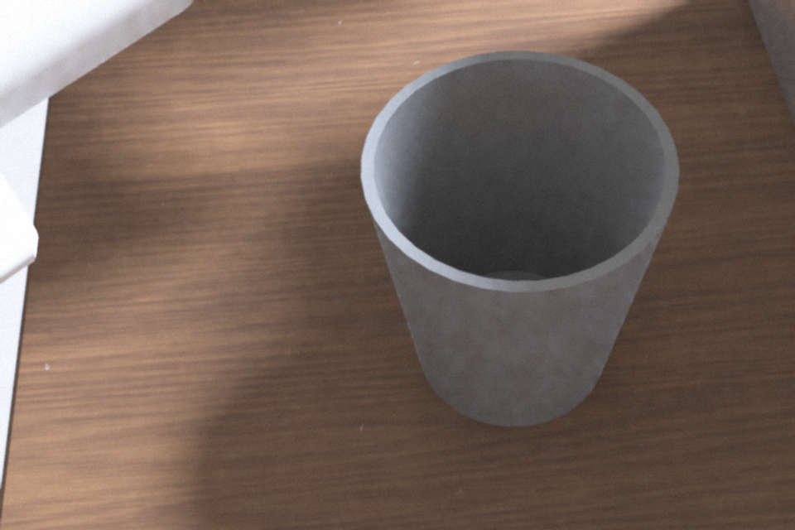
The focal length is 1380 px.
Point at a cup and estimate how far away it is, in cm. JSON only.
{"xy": [517, 211], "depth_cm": 38.9}
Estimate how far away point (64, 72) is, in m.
0.308
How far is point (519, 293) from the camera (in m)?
0.309
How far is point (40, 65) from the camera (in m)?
0.299
